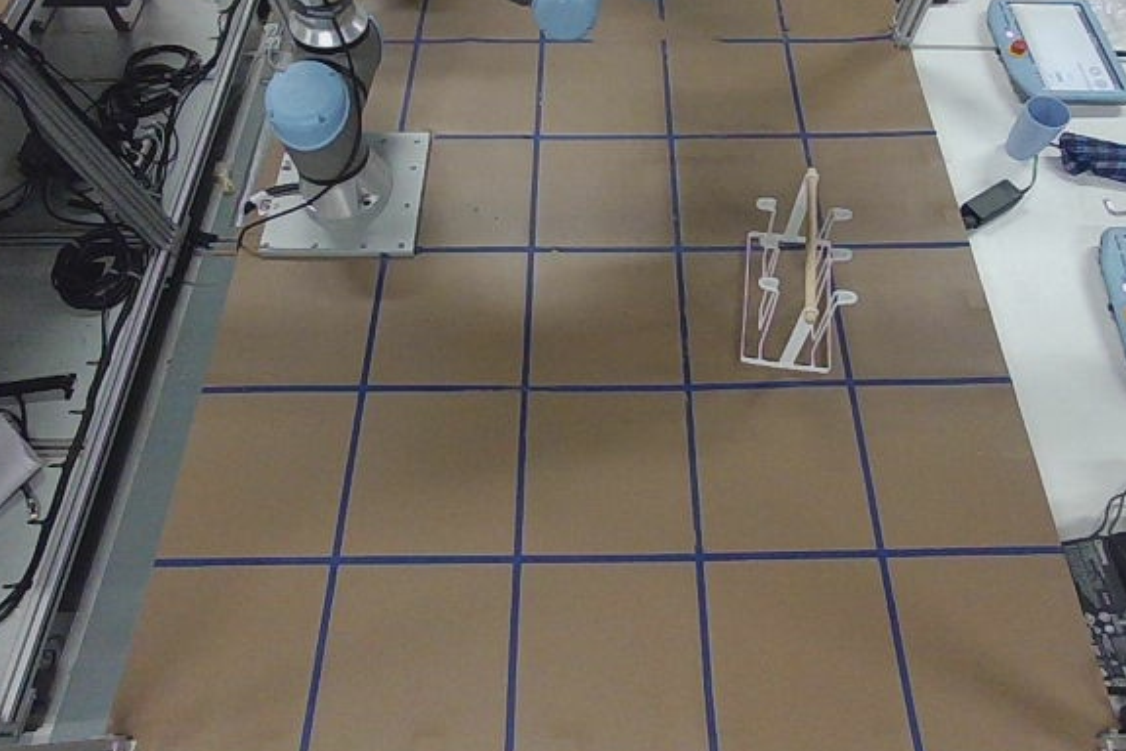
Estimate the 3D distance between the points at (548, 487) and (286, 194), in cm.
66.4
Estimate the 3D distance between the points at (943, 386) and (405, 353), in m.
0.798
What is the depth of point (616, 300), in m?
1.134
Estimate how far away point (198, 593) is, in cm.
92.7
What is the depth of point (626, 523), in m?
0.964
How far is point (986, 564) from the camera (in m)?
0.935
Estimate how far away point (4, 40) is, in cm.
142.7
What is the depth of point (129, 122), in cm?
212.3
